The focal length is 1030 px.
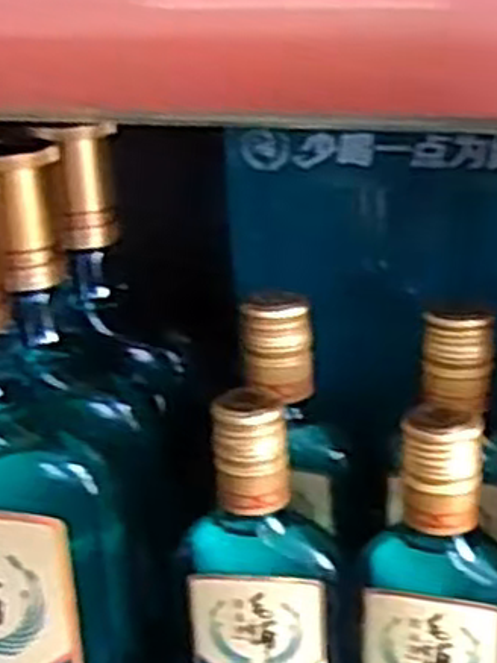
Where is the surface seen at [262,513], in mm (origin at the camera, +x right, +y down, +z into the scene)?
(5, 67, 373)

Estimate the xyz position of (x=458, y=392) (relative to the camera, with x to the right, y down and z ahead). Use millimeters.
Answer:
(80, 23, 388)

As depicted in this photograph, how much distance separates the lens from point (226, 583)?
383mm

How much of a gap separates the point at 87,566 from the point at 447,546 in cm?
13.0

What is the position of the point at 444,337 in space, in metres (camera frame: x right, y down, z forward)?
(0.074, 0.003, 0.388)

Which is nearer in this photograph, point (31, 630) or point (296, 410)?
point (31, 630)

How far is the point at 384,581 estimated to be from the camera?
37.9cm

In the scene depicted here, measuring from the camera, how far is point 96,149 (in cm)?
43.4

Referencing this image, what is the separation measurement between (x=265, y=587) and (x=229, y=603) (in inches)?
0.61

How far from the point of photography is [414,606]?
0.36 m

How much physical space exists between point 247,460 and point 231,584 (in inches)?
2.11

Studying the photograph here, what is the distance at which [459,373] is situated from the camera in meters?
0.39

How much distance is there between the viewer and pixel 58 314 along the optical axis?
0.41m

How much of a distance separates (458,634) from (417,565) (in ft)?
0.10

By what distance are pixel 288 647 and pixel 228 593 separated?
0.03 m

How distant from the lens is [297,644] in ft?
1.27

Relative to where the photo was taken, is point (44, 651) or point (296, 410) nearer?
point (44, 651)

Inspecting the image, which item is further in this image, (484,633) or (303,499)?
(303,499)

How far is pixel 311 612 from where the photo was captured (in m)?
0.39

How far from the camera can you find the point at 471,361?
38.6 cm
